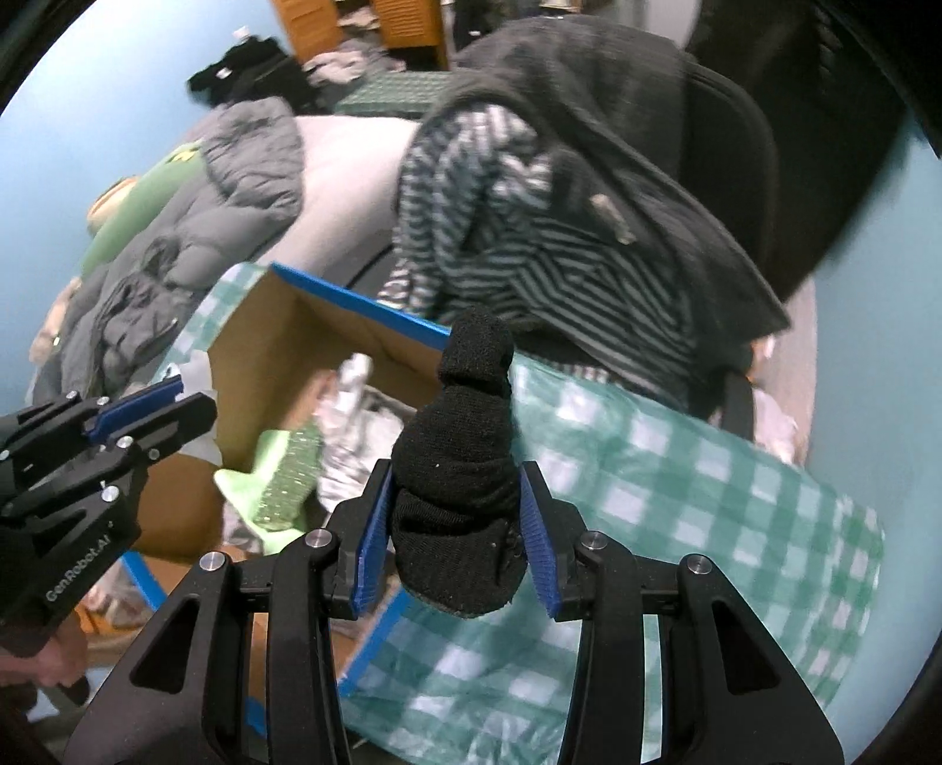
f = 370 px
1. How broad is the black sock, in centimetres? Leave out the unit.
3.7
2. hey which is further back, the green checked cloth near (440, 689) or the black sock
green checked cloth
